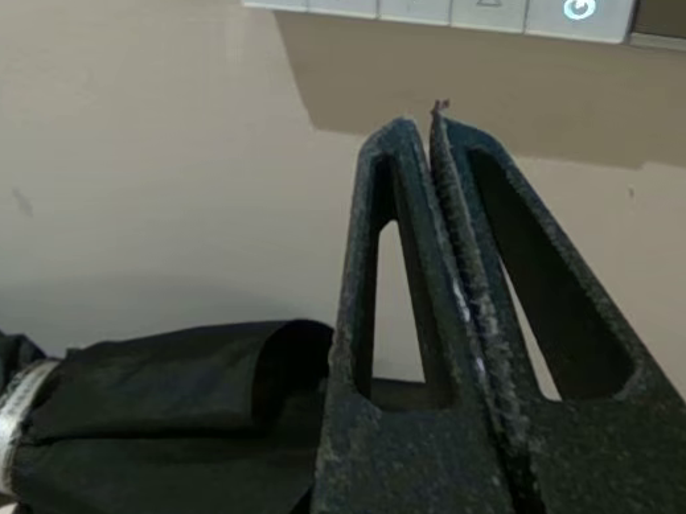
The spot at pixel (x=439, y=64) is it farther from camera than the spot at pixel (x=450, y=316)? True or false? true
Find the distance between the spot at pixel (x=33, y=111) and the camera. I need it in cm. 25.0 cm
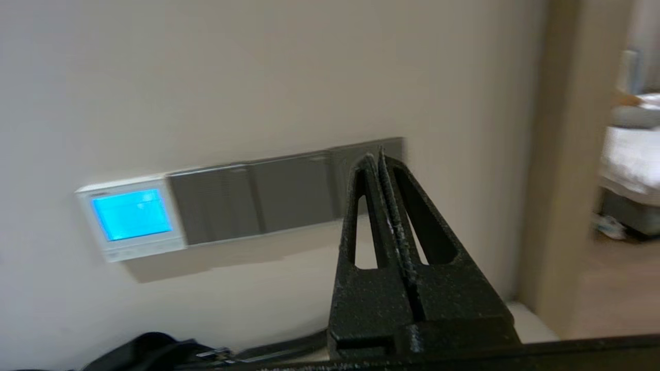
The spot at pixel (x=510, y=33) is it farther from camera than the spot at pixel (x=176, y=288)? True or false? false
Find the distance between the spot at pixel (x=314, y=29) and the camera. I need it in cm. 31.7 cm
